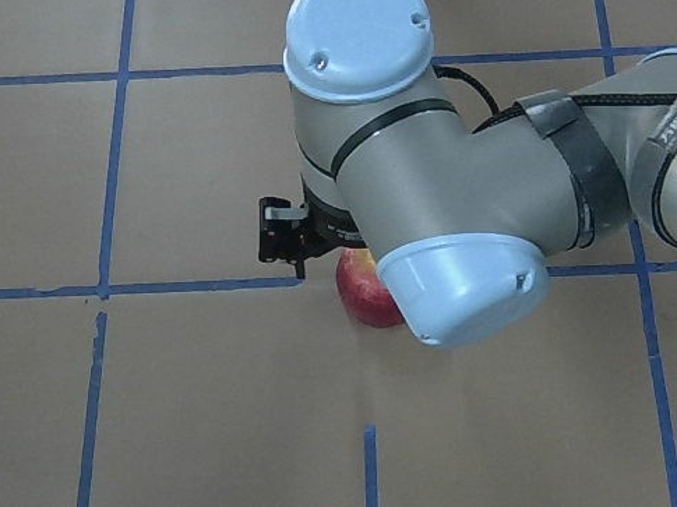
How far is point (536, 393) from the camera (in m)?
0.83
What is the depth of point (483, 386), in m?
0.83
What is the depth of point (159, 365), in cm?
86.1
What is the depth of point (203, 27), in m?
1.01
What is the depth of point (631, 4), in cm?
99.4
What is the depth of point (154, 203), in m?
0.93
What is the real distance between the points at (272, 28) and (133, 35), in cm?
14.6
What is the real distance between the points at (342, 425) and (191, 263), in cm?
21.0
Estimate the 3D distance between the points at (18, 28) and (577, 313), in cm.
64.9
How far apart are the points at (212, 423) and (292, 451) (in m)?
0.07
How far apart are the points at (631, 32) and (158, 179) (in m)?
0.49
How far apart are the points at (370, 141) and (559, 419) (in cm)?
41.6
